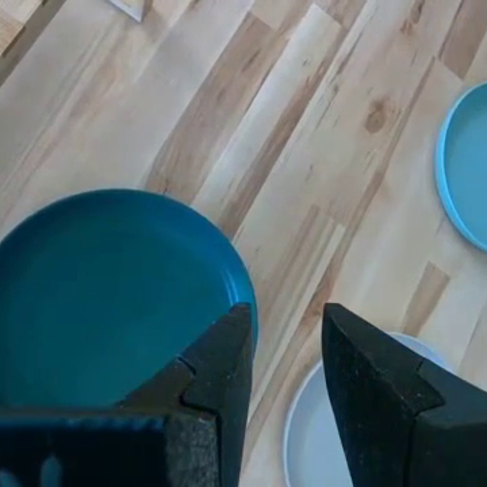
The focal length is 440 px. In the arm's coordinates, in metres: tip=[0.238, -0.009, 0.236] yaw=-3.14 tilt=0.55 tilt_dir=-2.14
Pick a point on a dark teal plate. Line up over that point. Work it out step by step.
Dark teal plate: pixel (100, 298)
Where the gripper would land: (168, 304)
Gap right in the picture ≈ -0.050 m
Gap up in the picture ≈ 0.004 m
Picture right, in the arm's axes = (cos(yaw), sin(yaw)) = (cos(-3.14), sin(-3.14)) = (-1.000, -0.002)
Picture up, in the arm's axes = (-sin(yaw), cos(yaw)) = (0.002, -1.000)
Move = gap right × picture right + gap up × picture up = -0.050 × (-1.000, -0.002) + 0.004 × (0.002, -1.000) = (0.050, -0.004) m
Goal = tip + move = (0.238, -0.009) + (0.050, -0.004) = (0.288, -0.013) m
Length of the move = √(0.050² + (-0.004)²) = 0.050 m
Lined up to begin with (within 0.02 m)? 0.050 ≥ 0.02, so no
